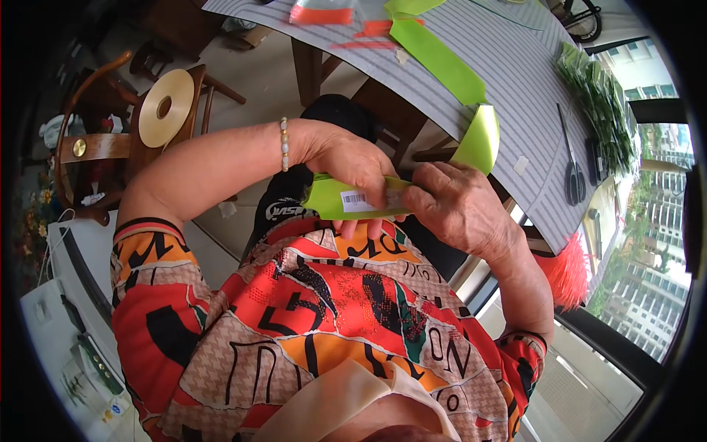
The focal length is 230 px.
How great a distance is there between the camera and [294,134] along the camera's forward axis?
19.6cm

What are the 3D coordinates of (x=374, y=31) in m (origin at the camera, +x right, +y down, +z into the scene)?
(0.026, -0.275, 0.240)

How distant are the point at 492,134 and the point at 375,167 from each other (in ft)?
0.643

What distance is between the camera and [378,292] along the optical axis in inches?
9.46

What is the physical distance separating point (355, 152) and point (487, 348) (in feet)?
0.890

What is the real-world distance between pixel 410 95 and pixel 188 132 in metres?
0.671

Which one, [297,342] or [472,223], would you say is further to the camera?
[472,223]

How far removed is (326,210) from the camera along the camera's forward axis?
28.0cm

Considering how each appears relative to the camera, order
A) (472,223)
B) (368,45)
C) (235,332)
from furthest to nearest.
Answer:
1. (368,45)
2. (472,223)
3. (235,332)

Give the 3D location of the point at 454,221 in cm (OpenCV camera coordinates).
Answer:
(8.6, 0.0, 18.5)

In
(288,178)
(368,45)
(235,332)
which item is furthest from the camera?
(288,178)

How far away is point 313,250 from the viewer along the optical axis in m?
0.257

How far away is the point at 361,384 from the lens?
0.410 feet

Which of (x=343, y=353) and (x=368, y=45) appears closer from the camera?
(x=343, y=353)

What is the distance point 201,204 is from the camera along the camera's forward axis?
18.9cm

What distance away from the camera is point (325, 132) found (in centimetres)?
20.4

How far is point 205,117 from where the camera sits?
2.138 feet

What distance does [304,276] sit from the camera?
0.670 feet

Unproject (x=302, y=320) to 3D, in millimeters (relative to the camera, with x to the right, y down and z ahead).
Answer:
(-43, 78, 163)

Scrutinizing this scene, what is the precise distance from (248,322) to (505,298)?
298mm

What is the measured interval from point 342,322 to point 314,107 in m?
0.409

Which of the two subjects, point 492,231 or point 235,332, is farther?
point 492,231

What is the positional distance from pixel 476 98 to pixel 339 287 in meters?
0.313
